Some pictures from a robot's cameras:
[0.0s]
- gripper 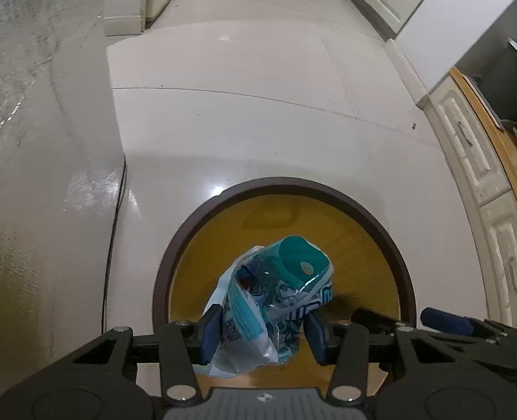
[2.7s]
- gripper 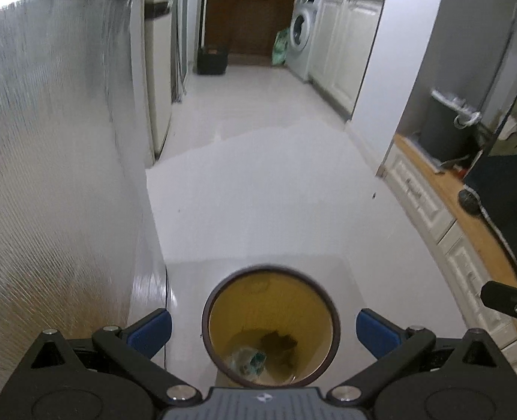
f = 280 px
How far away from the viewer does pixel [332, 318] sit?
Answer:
0.475 meters
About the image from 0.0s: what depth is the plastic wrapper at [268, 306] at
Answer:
0.122 meters
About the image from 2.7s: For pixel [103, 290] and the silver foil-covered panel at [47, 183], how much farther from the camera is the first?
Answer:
0.106 meters
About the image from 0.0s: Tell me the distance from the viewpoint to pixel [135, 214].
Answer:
0.483 meters
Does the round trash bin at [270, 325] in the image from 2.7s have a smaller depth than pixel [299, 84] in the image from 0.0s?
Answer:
Yes
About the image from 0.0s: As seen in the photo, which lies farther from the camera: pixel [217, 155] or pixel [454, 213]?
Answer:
Pixel [454, 213]
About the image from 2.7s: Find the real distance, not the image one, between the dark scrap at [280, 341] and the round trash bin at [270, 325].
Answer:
0.051 meters
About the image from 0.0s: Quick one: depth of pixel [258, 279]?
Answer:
0.129 meters
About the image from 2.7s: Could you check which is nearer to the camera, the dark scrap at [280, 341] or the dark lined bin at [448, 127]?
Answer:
The dark scrap
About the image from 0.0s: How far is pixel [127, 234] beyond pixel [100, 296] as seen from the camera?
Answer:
0.092 meters
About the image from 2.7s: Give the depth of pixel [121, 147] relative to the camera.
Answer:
0.367 meters
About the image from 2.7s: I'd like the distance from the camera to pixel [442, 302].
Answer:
0.812 meters
